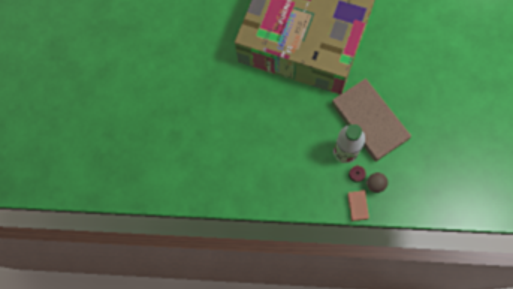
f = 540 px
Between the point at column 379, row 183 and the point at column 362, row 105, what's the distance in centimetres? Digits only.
17.6
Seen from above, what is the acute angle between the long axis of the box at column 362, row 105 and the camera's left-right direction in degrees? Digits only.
56
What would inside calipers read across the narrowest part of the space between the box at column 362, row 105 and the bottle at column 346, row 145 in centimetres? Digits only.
1.1
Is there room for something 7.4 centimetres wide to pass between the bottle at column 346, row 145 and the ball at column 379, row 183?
nope
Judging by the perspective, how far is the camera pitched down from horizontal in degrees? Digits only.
72
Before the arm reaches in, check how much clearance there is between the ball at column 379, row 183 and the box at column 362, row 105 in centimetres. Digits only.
2.8
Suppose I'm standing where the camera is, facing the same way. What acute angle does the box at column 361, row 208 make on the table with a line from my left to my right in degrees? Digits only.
84
